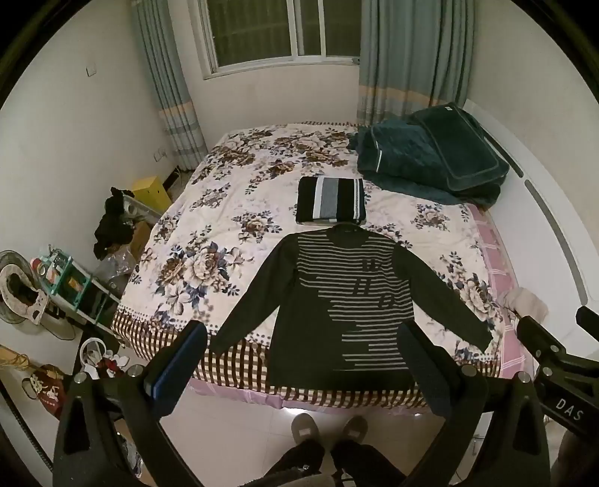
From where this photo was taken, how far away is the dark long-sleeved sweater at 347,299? roughly 30.1 in
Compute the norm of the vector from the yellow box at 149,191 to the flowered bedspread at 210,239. roughly 43.6 in
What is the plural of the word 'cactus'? The plural of 'cactus' is 'cacti' or 'cactuses'.
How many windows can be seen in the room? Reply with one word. One
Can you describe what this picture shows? A dark striped sweater is laid out on a bed with a flowered cover, with folded fabric behind it, and a person's feet and dark gripper parts are in the foreground.
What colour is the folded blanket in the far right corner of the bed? Dark green
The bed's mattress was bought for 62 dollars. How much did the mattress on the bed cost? The mattress cost 62 dollars.
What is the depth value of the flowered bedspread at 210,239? roughly 37.8 in
